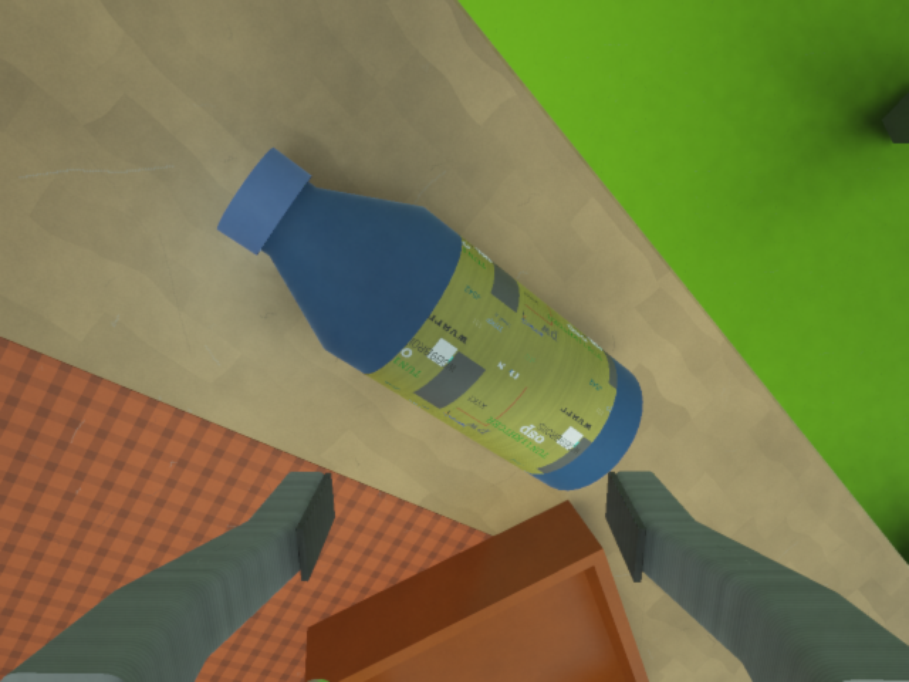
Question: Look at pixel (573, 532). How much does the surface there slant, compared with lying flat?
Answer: 90 degrees.

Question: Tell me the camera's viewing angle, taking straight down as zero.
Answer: 23 degrees.

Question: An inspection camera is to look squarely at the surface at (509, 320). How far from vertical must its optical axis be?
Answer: 35 degrees.

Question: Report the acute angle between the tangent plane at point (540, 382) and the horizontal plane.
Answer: 13 degrees.

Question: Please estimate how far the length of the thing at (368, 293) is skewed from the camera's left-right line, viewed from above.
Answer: 38 degrees.

